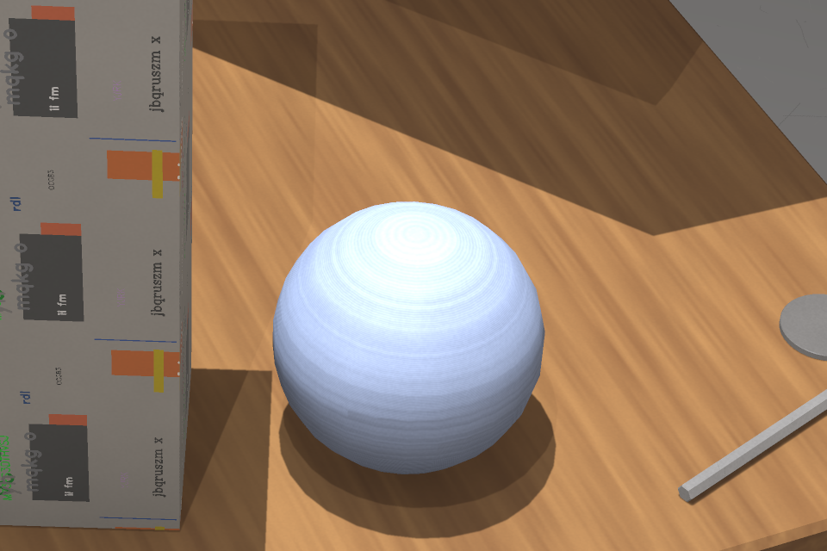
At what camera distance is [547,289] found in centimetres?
74.0

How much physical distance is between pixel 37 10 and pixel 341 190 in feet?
0.703

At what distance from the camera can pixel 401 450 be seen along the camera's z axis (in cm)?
65.2

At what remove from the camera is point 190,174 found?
25.83 inches

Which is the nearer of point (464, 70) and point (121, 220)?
point (121, 220)

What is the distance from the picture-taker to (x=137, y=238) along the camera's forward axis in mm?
603

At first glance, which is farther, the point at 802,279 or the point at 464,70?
the point at 464,70

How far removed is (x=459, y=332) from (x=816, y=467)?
11.1 centimetres

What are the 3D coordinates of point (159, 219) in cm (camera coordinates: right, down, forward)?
(-5.6, -1.2, 59.9)

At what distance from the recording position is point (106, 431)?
641 millimetres

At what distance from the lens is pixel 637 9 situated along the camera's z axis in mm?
842

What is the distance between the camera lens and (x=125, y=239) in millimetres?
603

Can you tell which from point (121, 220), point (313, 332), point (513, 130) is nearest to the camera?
point (121, 220)

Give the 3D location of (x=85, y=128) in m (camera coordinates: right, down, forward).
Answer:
(-0.070, -0.031, 0.583)

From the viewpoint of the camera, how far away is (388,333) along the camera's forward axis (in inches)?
25.16

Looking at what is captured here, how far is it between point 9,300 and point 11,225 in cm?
2.2

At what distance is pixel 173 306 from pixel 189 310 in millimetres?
66

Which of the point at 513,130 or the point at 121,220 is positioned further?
the point at 513,130

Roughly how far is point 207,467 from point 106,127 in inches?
5.01

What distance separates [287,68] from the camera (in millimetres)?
809

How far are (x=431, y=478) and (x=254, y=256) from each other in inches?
3.75

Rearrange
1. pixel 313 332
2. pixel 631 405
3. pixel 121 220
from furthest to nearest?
pixel 631 405 → pixel 313 332 → pixel 121 220

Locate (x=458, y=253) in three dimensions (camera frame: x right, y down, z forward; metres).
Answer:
(0.011, -0.005, 0.649)
